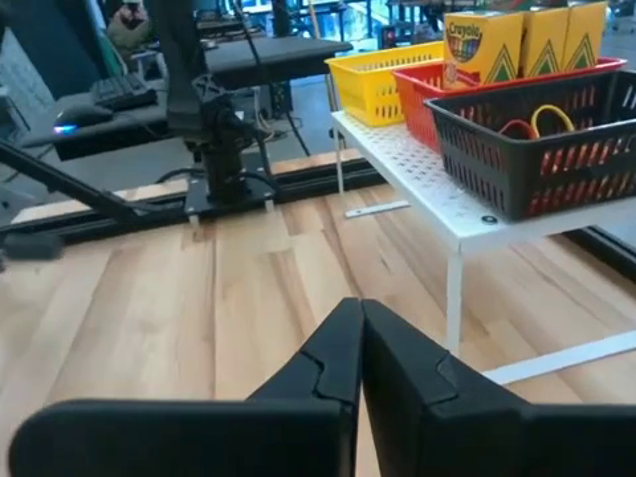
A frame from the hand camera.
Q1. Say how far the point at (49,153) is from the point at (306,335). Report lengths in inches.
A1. Approximately 32.7 inches.

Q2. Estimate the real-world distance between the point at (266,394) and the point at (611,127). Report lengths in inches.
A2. Best guess: 8.7 inches.

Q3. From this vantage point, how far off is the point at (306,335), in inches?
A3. Around 15.1 inches.

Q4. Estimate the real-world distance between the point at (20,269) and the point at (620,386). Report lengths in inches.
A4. They're about 25.7 inches apart.

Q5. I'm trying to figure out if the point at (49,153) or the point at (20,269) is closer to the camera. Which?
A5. The point at (20,269), I think.

